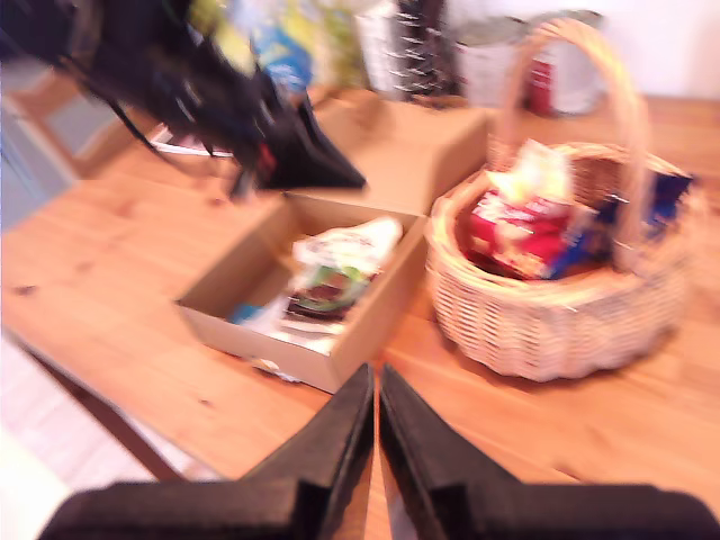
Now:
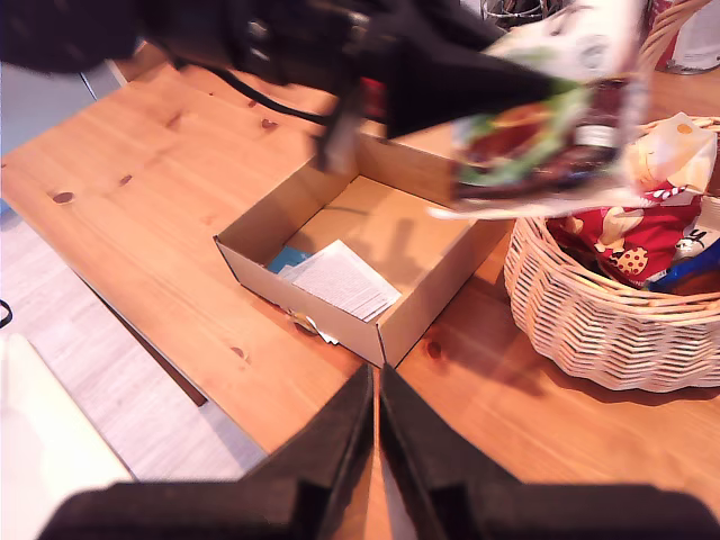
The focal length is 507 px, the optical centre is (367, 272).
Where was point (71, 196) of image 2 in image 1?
[35, 288]
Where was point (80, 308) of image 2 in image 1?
[44, 414]
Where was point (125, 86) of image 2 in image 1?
[76, 184]
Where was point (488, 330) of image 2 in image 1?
[429, 348]
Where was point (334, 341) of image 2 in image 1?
[293, 379]
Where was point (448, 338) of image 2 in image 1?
[394, 359]
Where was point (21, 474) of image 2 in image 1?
out of view
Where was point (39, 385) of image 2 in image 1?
[17, 464]
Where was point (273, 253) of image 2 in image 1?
[231, 311]
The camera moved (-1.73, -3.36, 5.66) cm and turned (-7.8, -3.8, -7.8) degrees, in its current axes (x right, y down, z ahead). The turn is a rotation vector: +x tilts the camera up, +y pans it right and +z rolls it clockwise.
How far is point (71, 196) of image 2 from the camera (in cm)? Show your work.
Match in image 1: (35, 288)
Lens distortion: small
Corrected for the turn = (35, 288) rotated by (7.8, 3.8, 7.8) degrees = (83, 178)
Shift in y = 178 - 196 = -18 px
Pixels from centre = 178 - 272 = -94 px
Depth = (focal length × move down - pixels from centre × move ahead) / shift = (507 × (-3.36) - (-94) × 5.66) / (-18) = (-1703.52 - (-532.04)) / (-18) = -1171.48 / (-18) = 65.1 cm
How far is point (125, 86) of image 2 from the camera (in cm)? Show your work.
Match in image 1: (76, 184)
Lens distortion: small
Corrected for the turn = (76, 184) rotated by (7.8, 3.8, 7.8) degrees = (128, 78)
Shift in y = 78 - 86 = -8 px, too small to triangulate
Depth by eye ≈ 84.8 cm
